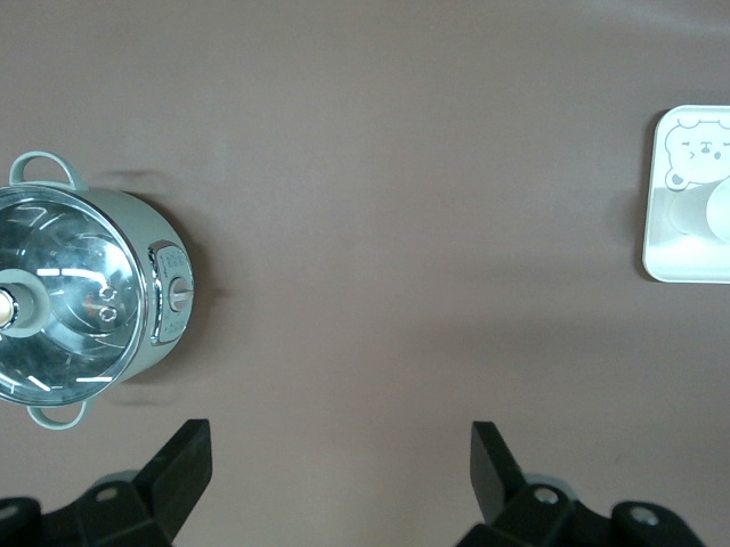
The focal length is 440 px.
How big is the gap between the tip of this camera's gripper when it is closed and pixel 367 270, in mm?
432

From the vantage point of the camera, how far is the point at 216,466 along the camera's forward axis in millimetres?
629

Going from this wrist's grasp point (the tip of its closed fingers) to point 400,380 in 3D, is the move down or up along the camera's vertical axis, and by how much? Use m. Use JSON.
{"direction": "down", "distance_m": 0.077}

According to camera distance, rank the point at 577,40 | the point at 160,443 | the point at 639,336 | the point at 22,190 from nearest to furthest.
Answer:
the point at 22,190, the point at 577,40, the point at 639,336, the point at 160,443

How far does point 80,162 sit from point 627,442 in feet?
2.744

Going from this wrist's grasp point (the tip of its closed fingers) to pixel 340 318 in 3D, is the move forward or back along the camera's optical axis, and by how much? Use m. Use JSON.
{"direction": "forward", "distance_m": 0.435}

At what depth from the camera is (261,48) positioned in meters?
0.562

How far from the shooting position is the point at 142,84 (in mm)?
571

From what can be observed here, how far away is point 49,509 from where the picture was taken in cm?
64.5

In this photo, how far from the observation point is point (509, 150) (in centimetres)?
56.7

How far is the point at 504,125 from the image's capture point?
1.848 feet

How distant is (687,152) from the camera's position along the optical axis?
0.556 meters

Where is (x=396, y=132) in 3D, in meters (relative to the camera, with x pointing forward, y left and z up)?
(0.568, -0.036, 0.188)

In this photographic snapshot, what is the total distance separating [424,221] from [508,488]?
0.485 meters

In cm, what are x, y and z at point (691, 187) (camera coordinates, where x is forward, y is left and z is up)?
(56.1, -41.4, 11.7)

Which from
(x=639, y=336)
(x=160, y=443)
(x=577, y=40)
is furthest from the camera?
(x=160, y=443)

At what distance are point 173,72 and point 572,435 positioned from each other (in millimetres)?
722

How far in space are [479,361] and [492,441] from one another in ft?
1.589

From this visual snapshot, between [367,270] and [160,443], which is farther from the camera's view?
[160,443]

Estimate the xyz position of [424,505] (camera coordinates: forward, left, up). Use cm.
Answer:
(62.6, -8.0, -32.3)

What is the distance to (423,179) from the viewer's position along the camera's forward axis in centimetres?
57.4

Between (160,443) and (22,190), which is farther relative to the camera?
(160,443)

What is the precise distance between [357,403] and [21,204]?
0.459 m

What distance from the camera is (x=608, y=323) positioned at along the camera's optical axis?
588 mm

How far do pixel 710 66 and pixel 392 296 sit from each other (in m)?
0.490

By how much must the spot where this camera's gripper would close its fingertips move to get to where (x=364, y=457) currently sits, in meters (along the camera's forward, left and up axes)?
(0.456, -0.004, -0.190)
